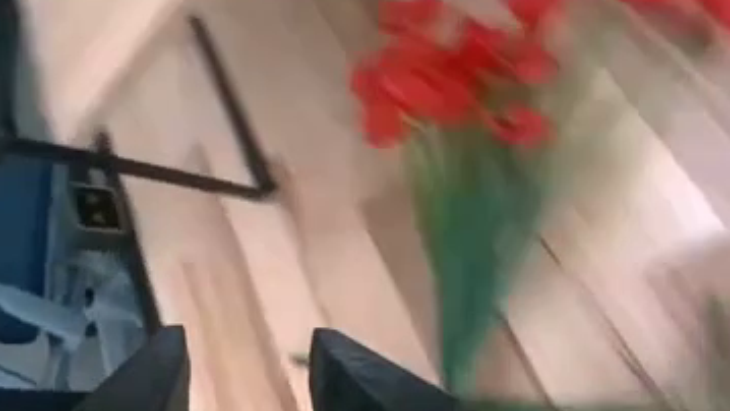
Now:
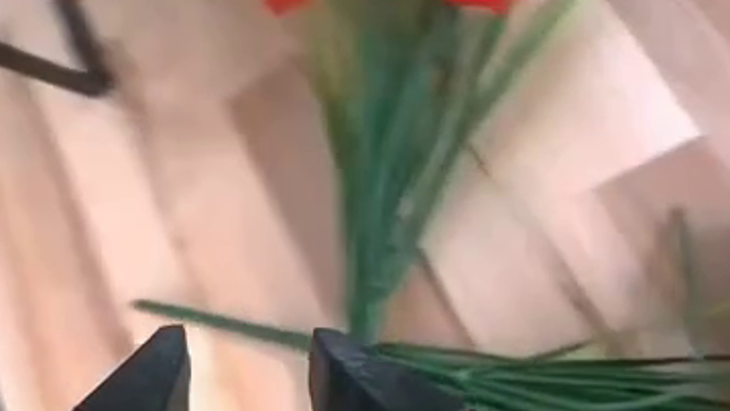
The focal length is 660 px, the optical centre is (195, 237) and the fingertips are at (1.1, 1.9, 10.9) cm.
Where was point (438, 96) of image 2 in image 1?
[508, 198]
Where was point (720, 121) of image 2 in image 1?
out of view
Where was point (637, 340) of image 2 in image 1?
[684, 405]
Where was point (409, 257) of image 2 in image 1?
[497, 328]
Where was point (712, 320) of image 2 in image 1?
out of view
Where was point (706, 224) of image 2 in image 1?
out of view
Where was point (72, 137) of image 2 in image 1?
[246, 231]
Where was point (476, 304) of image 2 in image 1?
[554, 370]
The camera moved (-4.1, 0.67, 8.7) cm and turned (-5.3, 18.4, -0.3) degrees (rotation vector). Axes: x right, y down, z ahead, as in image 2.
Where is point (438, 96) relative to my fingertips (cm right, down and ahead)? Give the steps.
Same point in image 1: (508, 198)
Lens distortion: small
Corrected for the turn = (508, 198) rotated by (5.3, -18.4, 0.3) degrees = (278, 143)
Shift in x = 278 - 438 = -160 px
Pixels from centre = 278 - 195 = 83 px
Depth = (focal length * move right - pixels from centre * move ahead) / shift = (660 * (-4.1) - 83 * 8.7) / (-160) = (-2706 - 722.1) / (-160) = -3428.1 / (-160) = 21.4 cm
Right of the camera = (x - centre x) * depth / focal length = (438 - 195) * 21.4 / 660 = 7.9 cm
Down from the camera = (y - centre y) * depth / focal length = (96 - 237) * 21.4 / 660 = -4.6 cm
Offset = (right, down, depth) - fingertips = (7.9, -4.6, 21.4) - (1.1, 1.9, 10.9) = (6.8, -6.5, 10.5) cm
Would closing now pinch that exact spot? no
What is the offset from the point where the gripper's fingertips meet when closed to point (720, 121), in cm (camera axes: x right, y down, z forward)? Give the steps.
Same point in image 1: out of view, so can't triangulate
Estimated depth ~ 19.0 cm
Right of the camera ~ 15.3 cm
Down from the camera ~ -3.4 cm
Offset = (right, down, depth) - fingertips = (15.3, -3.4, 19.0) - (1.1, 1.9, 10.9) = (14.2, -5.3, 8.1) cm
Would closing now pinch that exact spot? no
